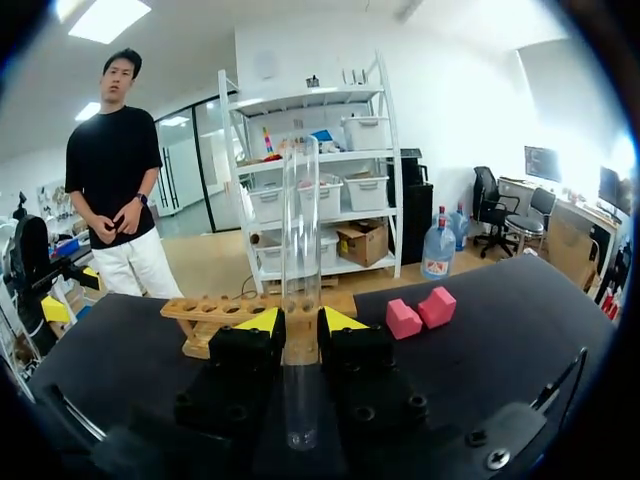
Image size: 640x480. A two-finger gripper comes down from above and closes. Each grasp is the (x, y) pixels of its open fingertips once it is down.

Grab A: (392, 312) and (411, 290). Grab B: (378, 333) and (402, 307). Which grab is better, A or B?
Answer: B

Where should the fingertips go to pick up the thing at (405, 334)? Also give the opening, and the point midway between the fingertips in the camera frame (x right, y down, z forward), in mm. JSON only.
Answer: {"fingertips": [[379, 313], [422, 338]], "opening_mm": 78, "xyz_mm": [127, 127, 248]}

